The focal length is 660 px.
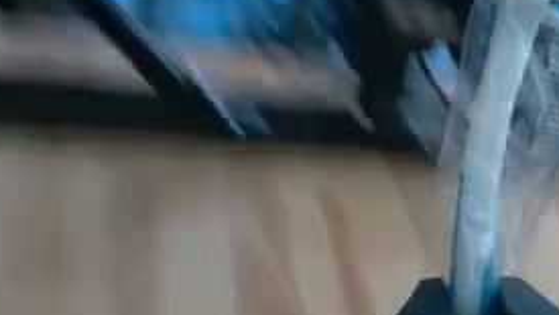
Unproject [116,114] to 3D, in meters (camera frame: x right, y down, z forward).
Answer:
(-0.117, -0.031, 0.533)

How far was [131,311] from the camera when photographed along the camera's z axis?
0.391m

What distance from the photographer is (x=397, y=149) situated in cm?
57.8

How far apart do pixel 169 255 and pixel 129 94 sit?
170 millimetres

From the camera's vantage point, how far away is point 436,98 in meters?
0.563

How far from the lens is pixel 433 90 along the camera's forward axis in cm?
55.9

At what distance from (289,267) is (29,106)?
0.751 feet

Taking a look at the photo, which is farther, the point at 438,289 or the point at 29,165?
the point at 29,165

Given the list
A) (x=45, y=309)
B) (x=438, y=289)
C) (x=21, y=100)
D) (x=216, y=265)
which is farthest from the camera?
(x=21, y=100)

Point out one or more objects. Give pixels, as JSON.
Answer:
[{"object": "wrapped toothbrush", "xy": [527, 66]}]

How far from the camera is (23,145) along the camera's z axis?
0.509m

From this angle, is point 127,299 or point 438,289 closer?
point 438,289

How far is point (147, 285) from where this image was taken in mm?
409

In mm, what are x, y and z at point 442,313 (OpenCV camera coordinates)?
(22, 21, 85)

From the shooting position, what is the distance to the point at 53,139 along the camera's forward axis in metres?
0.521

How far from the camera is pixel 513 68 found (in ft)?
0.362

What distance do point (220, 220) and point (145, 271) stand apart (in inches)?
2.72

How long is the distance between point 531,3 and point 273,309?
0.320 metres
